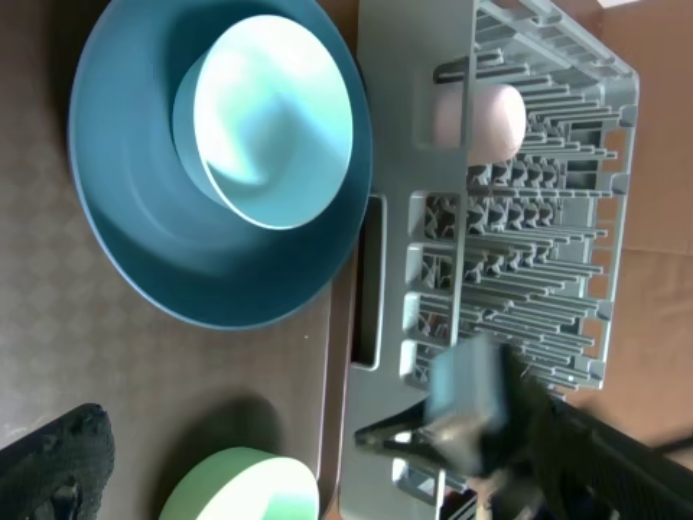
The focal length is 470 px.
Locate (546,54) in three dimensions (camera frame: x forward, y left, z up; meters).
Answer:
(0.523, -0.217, 0.225)

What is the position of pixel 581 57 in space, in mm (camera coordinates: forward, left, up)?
(546, -266, 231)

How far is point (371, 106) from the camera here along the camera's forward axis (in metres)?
0.382

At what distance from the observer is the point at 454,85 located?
34.2 cm

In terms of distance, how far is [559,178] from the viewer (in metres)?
0.652

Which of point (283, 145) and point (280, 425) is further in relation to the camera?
point (280, 425)

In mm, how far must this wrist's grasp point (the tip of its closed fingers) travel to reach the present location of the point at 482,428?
69

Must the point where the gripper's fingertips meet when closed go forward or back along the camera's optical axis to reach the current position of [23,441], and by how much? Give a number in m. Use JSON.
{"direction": "back", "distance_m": 0.023}

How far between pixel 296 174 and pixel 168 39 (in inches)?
4.48

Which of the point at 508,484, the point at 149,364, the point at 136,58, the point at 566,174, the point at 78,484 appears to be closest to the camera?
the point at 78,484

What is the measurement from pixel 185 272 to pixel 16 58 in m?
0.138

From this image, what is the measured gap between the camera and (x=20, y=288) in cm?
22.5

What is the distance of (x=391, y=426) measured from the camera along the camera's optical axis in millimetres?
276

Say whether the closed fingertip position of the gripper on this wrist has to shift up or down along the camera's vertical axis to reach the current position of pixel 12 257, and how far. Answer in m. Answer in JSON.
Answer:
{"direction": "up", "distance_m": 0.035}

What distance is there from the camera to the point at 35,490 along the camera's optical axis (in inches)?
2.73

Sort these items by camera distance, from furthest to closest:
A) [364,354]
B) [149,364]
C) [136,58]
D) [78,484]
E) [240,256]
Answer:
1. [364,354]
2. [240,256]
3. [149,364]
4. [136,58]
5. [78,484]

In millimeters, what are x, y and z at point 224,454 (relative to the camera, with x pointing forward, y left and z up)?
(325, 86, -137)

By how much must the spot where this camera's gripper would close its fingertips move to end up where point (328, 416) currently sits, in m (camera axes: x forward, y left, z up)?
(0.317, 0.009, -0.104)

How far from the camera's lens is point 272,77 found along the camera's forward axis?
299 mm

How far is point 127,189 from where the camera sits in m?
0.255

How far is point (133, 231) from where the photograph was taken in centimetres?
25.9

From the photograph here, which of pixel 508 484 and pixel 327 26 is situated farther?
pixel 327 26

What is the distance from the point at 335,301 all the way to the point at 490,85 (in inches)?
8.04

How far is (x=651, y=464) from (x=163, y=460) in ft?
0.981

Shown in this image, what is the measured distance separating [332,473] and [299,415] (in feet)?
0.240

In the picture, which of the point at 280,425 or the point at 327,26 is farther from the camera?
the point at 280,425

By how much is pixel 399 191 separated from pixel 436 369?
0.736ft
